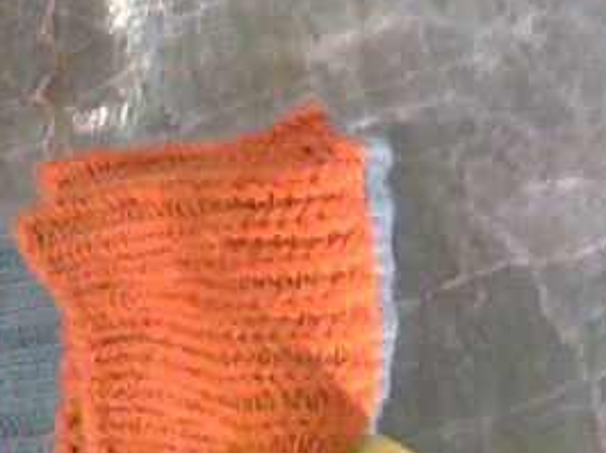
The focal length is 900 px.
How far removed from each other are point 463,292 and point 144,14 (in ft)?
0.214

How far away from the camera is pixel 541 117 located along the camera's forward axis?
12.4 cm

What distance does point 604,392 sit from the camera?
0.388 feet

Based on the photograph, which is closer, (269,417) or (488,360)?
(269,417)

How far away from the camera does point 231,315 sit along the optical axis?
9.1 centimetres

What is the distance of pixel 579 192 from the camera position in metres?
0.122

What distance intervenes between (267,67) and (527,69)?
0.125 feet

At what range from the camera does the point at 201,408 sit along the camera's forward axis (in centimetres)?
9.4

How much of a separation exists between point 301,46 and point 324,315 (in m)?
0.058

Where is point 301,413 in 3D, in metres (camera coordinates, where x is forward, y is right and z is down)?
(0.087, 0.000, 0.018)

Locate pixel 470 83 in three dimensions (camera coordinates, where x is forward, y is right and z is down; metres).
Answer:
(0.127, 0.024, -0.021)

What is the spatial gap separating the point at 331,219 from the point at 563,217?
47 mm

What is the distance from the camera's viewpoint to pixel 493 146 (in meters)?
0.125

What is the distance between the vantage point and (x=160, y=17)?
0.139 m

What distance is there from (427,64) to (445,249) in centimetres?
2.7

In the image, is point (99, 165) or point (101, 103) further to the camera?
point (101, 103)

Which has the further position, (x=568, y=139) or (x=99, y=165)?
(x=568, y=139)

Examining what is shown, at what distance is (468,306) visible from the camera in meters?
0.123

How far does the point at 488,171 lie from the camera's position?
4.91 inches

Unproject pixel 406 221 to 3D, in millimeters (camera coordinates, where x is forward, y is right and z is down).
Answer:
(127, 15, -1)

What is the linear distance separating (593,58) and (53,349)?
8.4 centimetres
